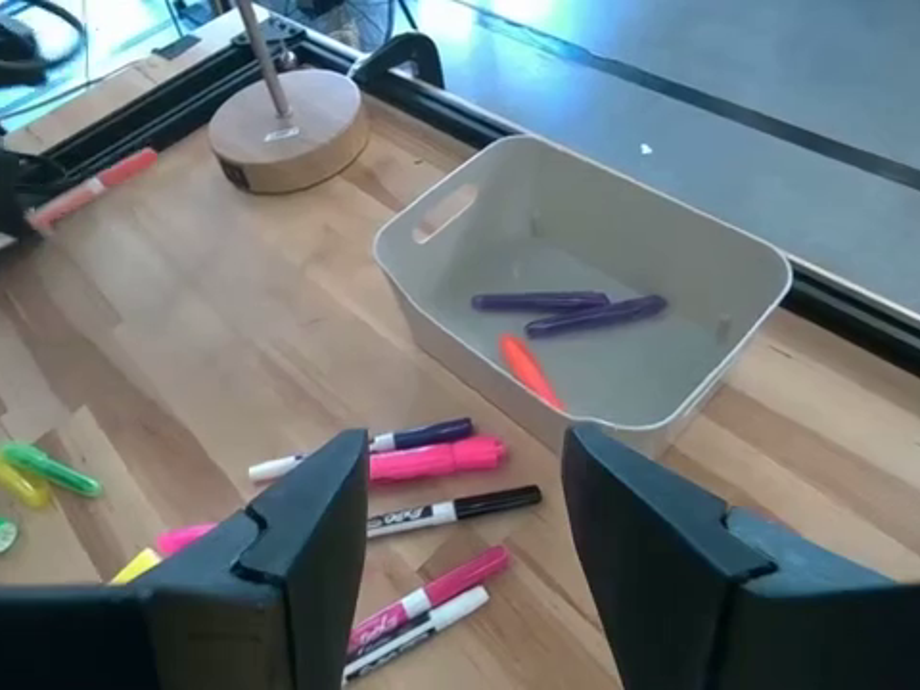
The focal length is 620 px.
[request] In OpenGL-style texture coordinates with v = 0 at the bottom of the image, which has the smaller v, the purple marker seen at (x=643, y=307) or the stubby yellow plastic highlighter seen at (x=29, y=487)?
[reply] the stubby yellow plastic highlighter
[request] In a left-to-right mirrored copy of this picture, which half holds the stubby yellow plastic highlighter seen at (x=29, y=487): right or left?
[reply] right
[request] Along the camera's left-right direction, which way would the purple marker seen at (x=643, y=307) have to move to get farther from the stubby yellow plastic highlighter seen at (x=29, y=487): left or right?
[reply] right
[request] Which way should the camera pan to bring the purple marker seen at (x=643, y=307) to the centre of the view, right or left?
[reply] right
